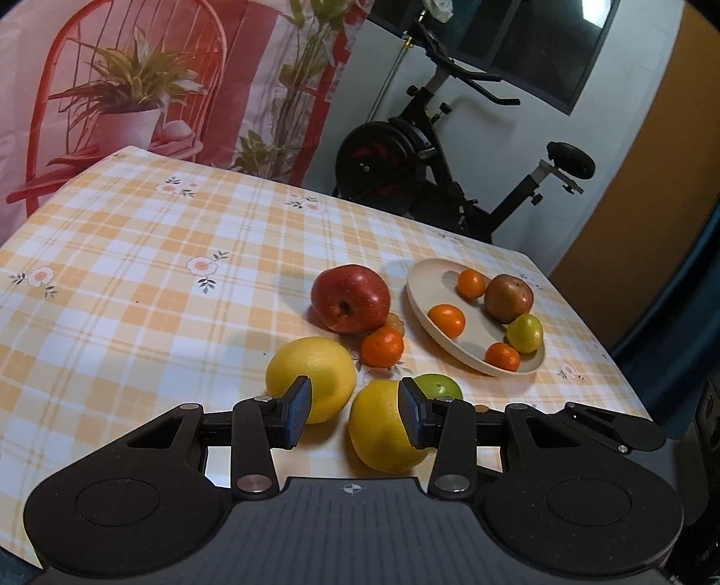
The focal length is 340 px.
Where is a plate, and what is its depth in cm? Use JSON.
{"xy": [433, 277], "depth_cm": 42.1}
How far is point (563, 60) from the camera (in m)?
1.026
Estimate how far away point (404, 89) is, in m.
1.478
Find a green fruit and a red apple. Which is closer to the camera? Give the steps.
Green fruit: pixel (523, 334), depth ≈ 35.3 cm
Red apple: pixel (348, 297), depth ≈ 27.0 cm
Comparison: 27.0 < 35.3
Closer to the camera: red apple
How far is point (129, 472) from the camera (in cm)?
5.5
